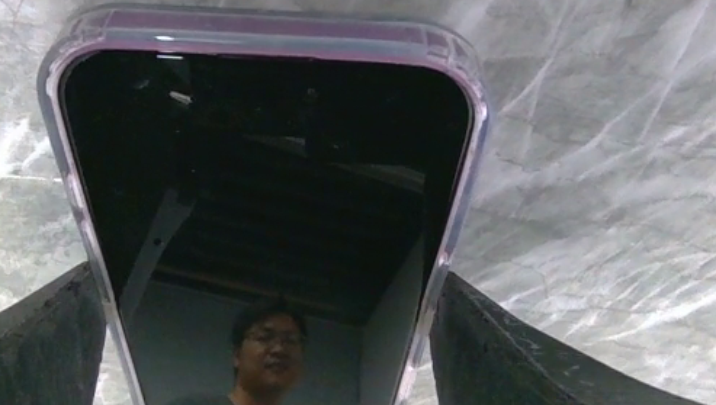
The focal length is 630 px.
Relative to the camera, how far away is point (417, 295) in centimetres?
13.9

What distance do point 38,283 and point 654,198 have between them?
0.144 m

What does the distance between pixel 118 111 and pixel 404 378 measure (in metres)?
0.098

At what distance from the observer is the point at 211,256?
12.8 cm

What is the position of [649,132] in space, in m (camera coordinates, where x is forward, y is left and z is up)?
(0.127, -0.056, 0.014)

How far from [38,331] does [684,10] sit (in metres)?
0.119

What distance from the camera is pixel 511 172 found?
0.432 ft

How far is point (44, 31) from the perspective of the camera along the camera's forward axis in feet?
0.334

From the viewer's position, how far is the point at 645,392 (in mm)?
82

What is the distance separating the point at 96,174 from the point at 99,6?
3.0 centimetres

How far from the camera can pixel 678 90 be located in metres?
0.120

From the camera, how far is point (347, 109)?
0.106 m

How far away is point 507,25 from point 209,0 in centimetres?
5.0

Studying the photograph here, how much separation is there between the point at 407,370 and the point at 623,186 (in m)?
0.066

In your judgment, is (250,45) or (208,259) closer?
(250,45)

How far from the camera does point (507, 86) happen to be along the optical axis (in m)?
0.117

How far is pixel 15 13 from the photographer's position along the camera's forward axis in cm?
9.9

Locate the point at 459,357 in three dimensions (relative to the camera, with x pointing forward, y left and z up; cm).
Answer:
(12.0, -1.9, -2.9)

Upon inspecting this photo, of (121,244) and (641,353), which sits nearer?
(121,244)

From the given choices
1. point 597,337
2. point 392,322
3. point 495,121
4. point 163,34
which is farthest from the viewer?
point 597,337

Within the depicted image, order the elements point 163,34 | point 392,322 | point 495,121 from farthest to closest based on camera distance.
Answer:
point 392,322
point 495,121
point 163,34

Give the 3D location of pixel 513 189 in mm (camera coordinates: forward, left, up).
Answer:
(135, -32, 3)

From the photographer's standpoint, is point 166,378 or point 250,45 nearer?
point 250,45
